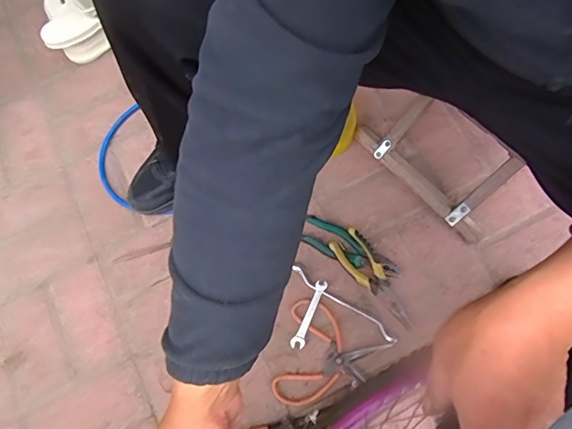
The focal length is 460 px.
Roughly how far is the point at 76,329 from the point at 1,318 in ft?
0.473

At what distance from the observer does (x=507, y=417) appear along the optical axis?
0.960 feet

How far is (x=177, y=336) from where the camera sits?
391 mm

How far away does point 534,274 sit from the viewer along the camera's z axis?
0.314 metres

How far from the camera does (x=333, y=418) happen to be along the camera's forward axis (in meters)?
0.687

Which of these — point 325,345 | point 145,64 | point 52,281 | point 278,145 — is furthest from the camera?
point 52,281

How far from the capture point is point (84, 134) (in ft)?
3.018

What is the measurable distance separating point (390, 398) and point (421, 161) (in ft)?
1.396

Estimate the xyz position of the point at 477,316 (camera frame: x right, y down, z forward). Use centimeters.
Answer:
(13.4, 7.2, 31.6)

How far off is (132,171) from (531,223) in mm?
721

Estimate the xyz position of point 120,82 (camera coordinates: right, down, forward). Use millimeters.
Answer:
(-326, -261, 922)

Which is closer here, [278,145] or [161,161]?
[278,145]

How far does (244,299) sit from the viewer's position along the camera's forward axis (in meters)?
0.371

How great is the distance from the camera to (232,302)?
0.368 meters

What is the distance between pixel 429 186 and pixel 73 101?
718 millimetres

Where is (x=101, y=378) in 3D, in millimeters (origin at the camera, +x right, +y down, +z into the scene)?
(-305, 273, 778)

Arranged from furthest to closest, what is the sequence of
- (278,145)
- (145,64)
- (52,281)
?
(52,281), (145,64), (278,145)

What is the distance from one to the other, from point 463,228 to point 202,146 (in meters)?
0.589

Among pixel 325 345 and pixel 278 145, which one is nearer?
pixel 278 145

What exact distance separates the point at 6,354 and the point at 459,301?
78.0 cm

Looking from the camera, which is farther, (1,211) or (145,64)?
(1,211)

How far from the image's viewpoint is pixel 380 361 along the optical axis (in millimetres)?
744

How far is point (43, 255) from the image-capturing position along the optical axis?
0.850 m
